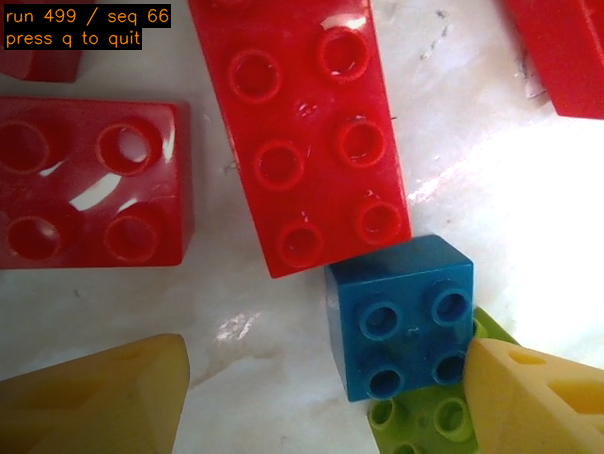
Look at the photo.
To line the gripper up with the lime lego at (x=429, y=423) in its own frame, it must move two centimetres down.
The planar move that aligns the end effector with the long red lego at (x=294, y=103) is one centimetre left and six centimetres up.
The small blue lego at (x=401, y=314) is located two centimetres from the end effector's fingertips.
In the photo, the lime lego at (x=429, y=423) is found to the right of the gripper.
